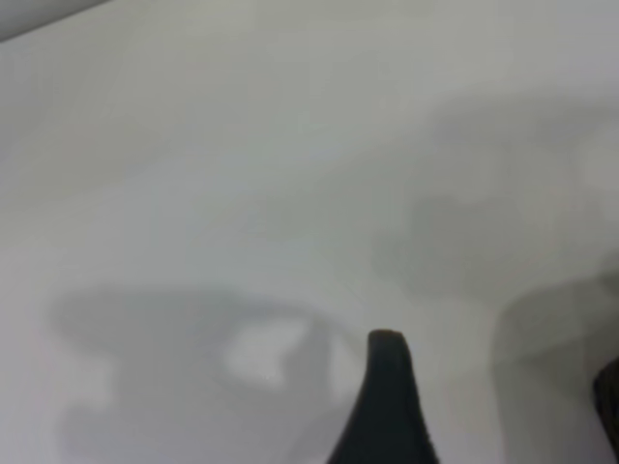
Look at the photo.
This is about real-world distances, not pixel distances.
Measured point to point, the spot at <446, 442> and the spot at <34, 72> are 31.4 centimeters apart.
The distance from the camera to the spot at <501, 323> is 35.7 centimeters.
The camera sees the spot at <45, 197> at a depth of 32.6 centimeters.
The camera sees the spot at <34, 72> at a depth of 33.8 centimeters.
